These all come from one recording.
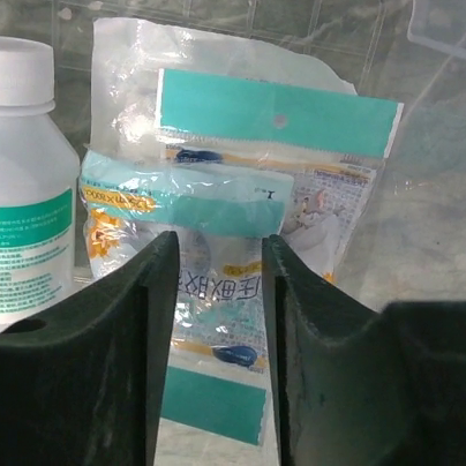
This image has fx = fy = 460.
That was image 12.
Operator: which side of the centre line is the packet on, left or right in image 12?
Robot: Right
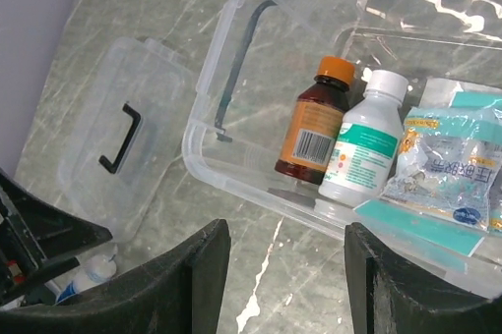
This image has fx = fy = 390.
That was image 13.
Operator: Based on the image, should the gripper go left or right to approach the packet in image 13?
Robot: Right
